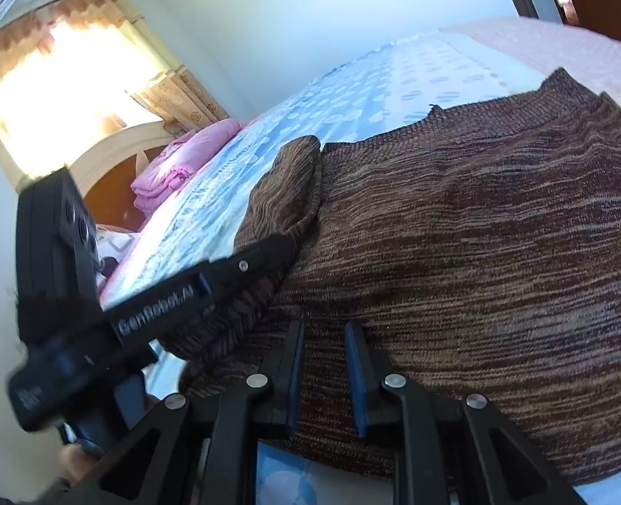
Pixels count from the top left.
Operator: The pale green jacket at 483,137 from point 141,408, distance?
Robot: Not in frame
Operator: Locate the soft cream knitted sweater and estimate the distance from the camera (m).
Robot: Not found
Operator: Tell me the distance from the viewpoint to point 184,58.
Robot: 1.607 meters
Operator: Point 234,69 and the wooden headboard: which of them is farther from the lens?
Robot: Point 234,69
Operator: Is the camera closer to point 310,440 than to point 322,277? Return a boolean.
Robot: True
